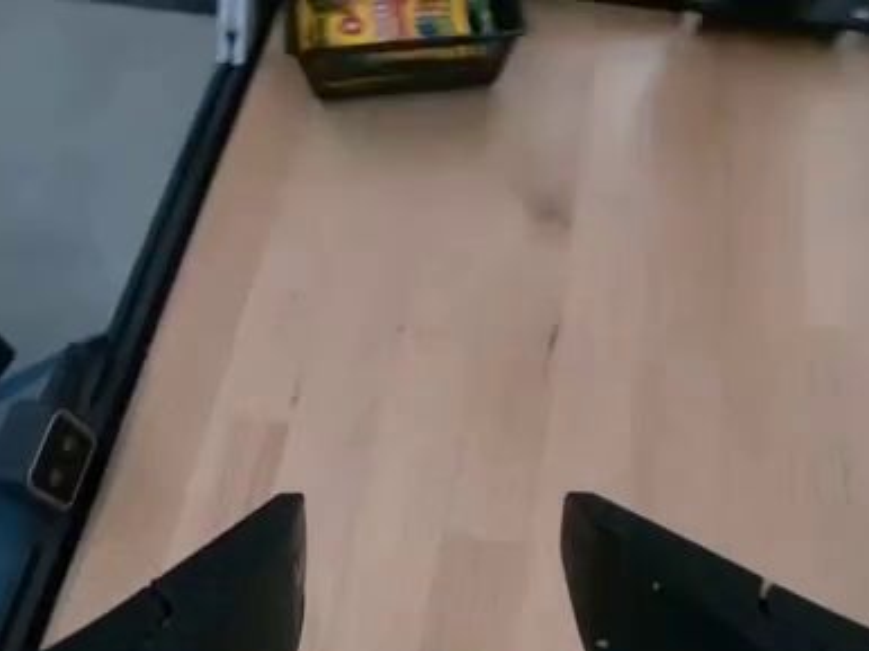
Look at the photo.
The gripper tips — how far from the black basket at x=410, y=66? Answer in mm.
442
